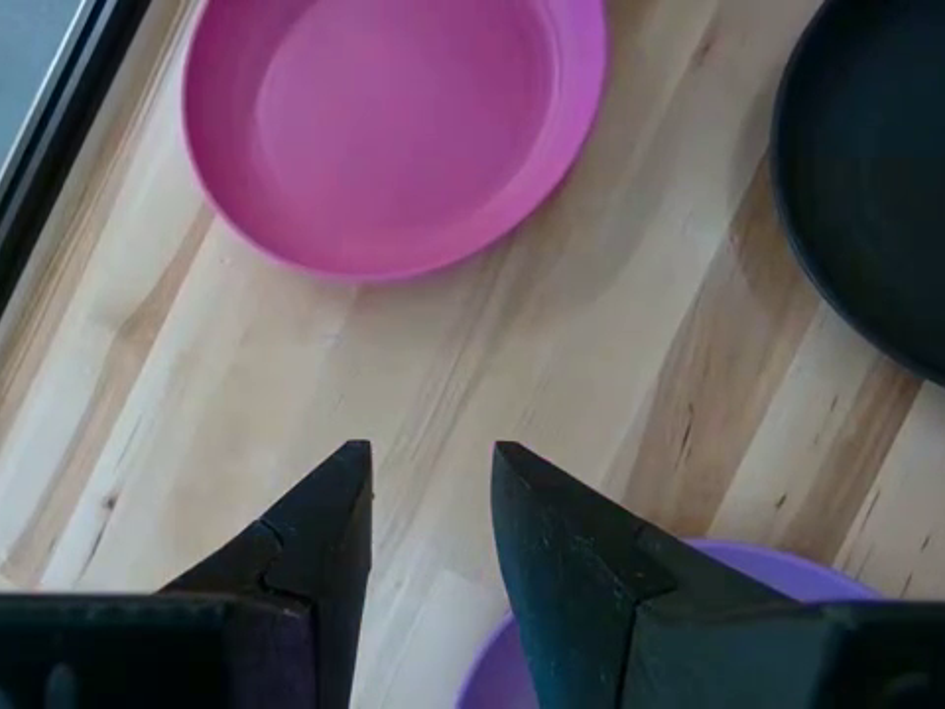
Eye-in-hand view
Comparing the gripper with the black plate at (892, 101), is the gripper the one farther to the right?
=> No.
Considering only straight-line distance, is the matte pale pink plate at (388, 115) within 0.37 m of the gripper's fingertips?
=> Yes.
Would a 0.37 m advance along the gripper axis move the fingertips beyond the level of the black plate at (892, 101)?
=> Yes.
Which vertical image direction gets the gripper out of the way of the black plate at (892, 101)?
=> Down.
